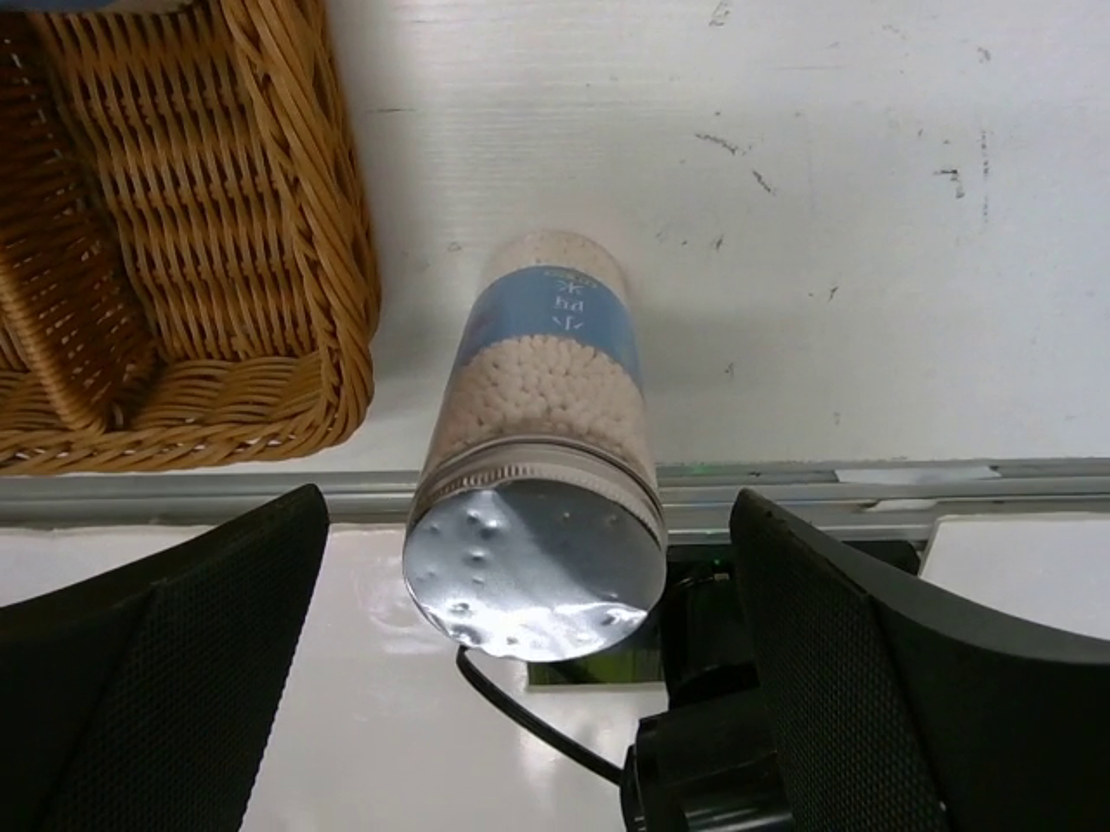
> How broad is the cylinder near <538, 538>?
About 4.9 cm
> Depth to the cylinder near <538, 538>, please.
About 13.8 cm
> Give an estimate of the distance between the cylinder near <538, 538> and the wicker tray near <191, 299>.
About 19.8 cm
